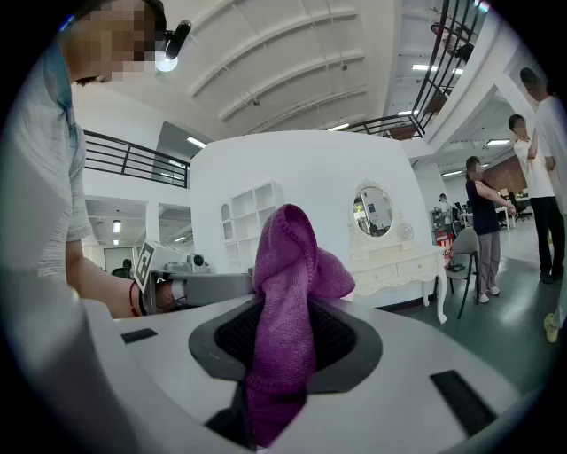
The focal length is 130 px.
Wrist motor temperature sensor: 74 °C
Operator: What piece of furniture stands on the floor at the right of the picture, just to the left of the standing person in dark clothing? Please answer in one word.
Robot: Chair
Operator: which is deeper the cloth located at (288, 292) or pixel (368, 183)
Robot: Pixel (368, 183)
Operator: What depth would a depth sensor at the camera report for pixel (191, 181)?
Robot: 2.74 metres
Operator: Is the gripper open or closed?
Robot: The gripper appears to be closed on the item it is holding.
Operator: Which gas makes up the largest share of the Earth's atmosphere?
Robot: Nitrogen
Operator: How far into the scene is pixel (335, 141), counting from the camera?
Robot: 1.52 metres
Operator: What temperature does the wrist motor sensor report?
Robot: 74 °C
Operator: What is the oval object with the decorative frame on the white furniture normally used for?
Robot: Viewing one's reflection
